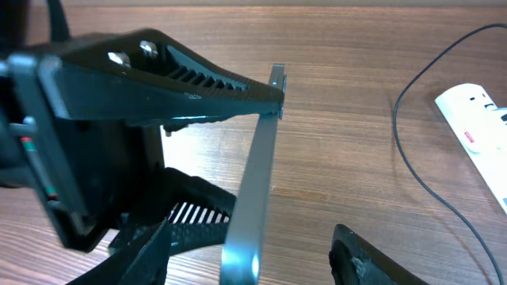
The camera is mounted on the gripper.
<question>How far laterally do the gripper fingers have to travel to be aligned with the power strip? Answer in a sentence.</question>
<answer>It comes to 322 millimeters to the right.</answer>
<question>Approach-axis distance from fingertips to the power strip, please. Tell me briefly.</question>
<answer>Approximately 276 millimeters.</answer>
